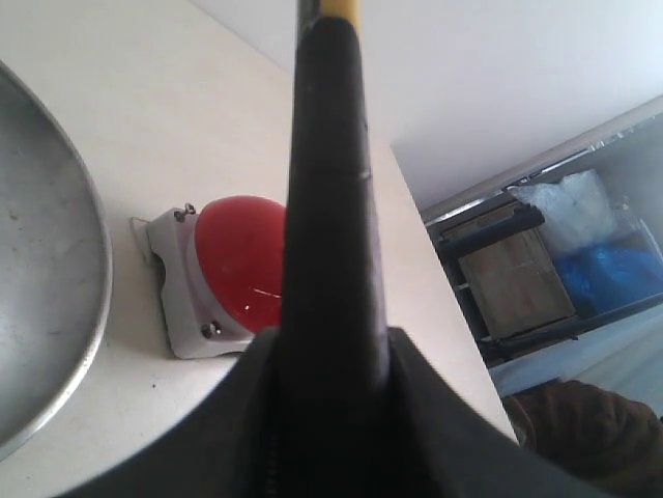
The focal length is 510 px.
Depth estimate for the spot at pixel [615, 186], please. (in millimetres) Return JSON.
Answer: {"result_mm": 3858}
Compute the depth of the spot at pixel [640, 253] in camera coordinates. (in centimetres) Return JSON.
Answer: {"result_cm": 358.0}
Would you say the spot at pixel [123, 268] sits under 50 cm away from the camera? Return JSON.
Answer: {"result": true}
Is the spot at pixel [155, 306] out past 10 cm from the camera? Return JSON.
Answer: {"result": true}
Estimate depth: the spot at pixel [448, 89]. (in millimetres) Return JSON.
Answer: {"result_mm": 865}
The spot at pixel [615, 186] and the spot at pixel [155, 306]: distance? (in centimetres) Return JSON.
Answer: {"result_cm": 423.2}
